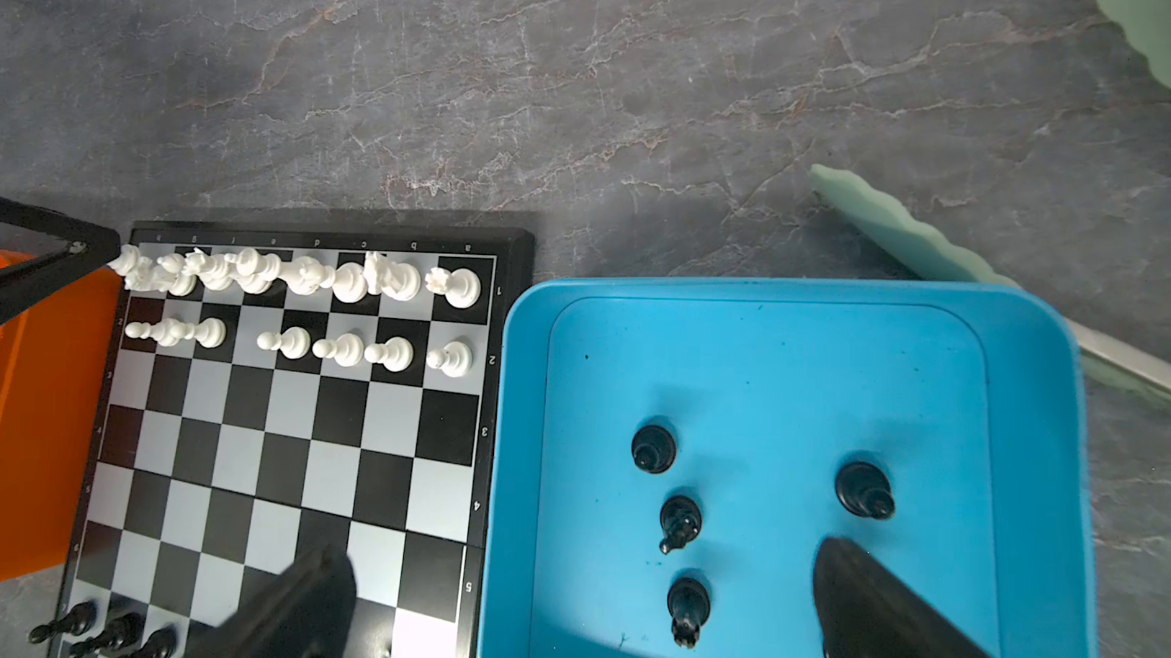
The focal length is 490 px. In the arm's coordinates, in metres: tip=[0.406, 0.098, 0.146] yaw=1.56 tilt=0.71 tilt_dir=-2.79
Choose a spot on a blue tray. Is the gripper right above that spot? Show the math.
Blue tray: pixel (766, 368)
Where the gripper would land: (656, 470)
Error right in the image ≈ 0.048 m
Error up in the image ≈ 0.039 m
Image right, in the arm's axes = (cos(yaw), sin(yaw)) = (cos(1.56), sin(1.56)) = (0.011, 1.000)
Image up, in the arm's axes = (-sin(yaw), cos(yaw)) = (-1.000, 0.011)
Move = error right · image right + error up · image up = 0.048 · (0.011, 1.000) + 0.039 · (-1.000, 0.011) = (-0.038, 0.048) m
Goal = tip + move = (0.406, 0.098) + (-0.038, 0.048) = (0.368, 0.146) m
Distance to move = √((-0.038)² + 0.048²) = 0.061 m
Lined up (within 0.02 m)? 0.061 ≥ 0.02, so no
